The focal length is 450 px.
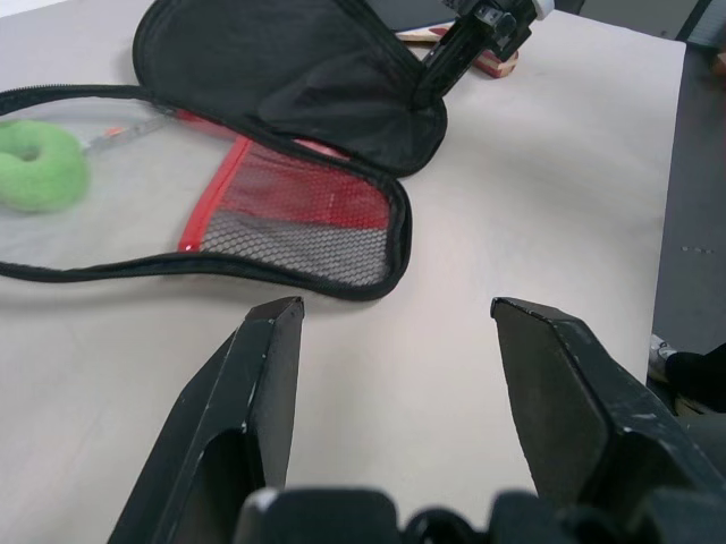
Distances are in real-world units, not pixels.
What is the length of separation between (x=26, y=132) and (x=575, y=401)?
33.4 centimetres

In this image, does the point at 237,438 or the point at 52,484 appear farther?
the point at 52,484

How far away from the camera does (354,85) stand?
0.36 m

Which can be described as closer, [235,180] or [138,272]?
[138,272]

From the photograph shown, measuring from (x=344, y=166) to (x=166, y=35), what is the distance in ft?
0.68

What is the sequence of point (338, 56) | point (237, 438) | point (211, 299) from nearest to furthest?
point (237, 438) < point (211, 299) < point (338, 56)

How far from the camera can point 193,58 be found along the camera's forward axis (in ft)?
1.19

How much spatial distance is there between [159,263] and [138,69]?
0.723 ft

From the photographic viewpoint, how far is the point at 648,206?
1.058 feet

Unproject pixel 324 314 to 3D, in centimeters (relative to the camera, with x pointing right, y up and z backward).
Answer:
(-1.9, -2.1, -22.9)

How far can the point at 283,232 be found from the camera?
257mm

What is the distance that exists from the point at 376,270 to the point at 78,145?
0.680ft

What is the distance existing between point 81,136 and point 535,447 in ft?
1.10

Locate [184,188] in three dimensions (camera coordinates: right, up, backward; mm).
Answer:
(-112, 54, -281)

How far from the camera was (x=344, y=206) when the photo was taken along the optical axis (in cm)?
28.4

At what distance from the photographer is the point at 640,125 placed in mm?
405

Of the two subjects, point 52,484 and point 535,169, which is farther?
point 535,169

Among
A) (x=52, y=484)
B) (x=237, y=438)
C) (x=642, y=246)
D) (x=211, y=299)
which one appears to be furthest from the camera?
(x=642, y=246)

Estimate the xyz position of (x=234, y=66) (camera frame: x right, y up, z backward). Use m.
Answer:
(-0.105, 0.170, -0.365)

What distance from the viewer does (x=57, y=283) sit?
222 millimetres

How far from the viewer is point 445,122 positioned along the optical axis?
353mm

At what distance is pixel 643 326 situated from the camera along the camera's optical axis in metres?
0.25

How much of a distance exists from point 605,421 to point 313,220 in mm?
223
